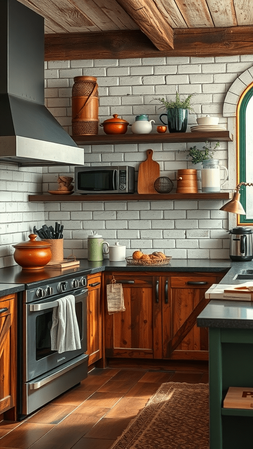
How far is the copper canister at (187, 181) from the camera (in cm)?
495.7
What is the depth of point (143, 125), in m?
4.98
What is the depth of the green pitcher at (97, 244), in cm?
503.1
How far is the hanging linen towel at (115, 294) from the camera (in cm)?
463.7
